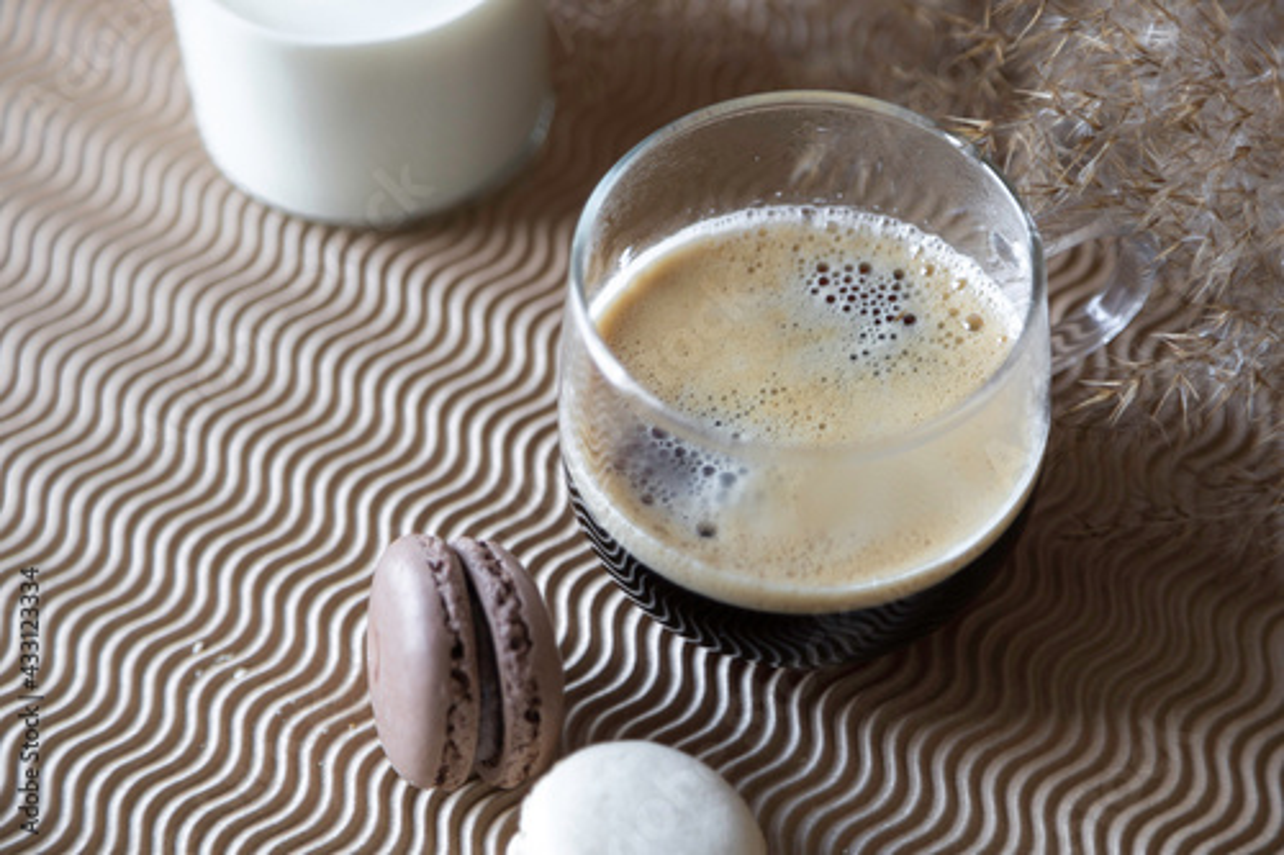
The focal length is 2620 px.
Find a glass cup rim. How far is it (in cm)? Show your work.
Location: (763, 445)
Edges: (573, 270), (1046, 286)
Apparent size = sqrt((1046 - 573)^2 + (286 - 270)^2) = 473 px
True size ≈ 7.8 cm
Distance from the camera = focal length * true size / apparent size = 2620 * 7.8 / 473 = 43.2 cm
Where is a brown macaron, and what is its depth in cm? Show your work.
Location: (463, 663)
Edges: (430, 537), (494, 784)
Apparent size = sqrt((494 - 430)^2 + (784 - 537)^2) = 255 px
True size ≈ 4.4 cm
Distance from the camera = focal length * true size / apparent size = 2620 * 4.4 / 255 = 45.2 cm
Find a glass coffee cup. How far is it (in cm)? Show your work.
Location: (802, 376)
Edges: (792, 663), (817, 93)
Apparent size = sqrt((817 - 792)^2 + (663 - 93)^2) = 571 px
True size ≈ 10.1 cm
Distance from the camera = focal length * true size / apparent size = 2620 * 10.1 / 571 = 46.3 cm
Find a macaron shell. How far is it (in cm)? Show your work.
Location: (635, 807)
Edges: (522, 804), (751, 812)
Apparent size = sqrt((751 - 522)^2 + (812 - 804)^2) = 229 px
True size ≈ 3.9 cm
Distance from the camera = focal length * true size / apparent size = 2620 * 3.9 / 229 = 44.6 cm
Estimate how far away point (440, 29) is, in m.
0.516
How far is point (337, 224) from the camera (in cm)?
55.8
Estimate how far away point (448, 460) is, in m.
0.521
